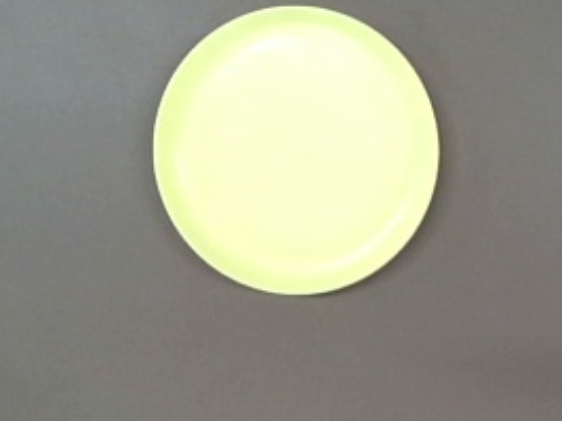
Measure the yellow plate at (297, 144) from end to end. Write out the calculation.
Physical size ≈ 18.4 cm
Endpoints: (296, 7), (296, 293)
Size in the image = 293 - 7 = 286 px
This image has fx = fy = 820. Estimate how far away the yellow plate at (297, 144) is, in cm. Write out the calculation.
Depth = focal length × physical size / size in the image = 820 × 18.4 / 286 = 52.8 cm
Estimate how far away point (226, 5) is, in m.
0.528
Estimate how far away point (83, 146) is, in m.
0.543
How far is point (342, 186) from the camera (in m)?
0.537
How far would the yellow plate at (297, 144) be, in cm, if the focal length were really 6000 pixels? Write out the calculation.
Depth = focal length × physical size / size in the image = 6000 × 18.4 / 286 = 386.0 cm
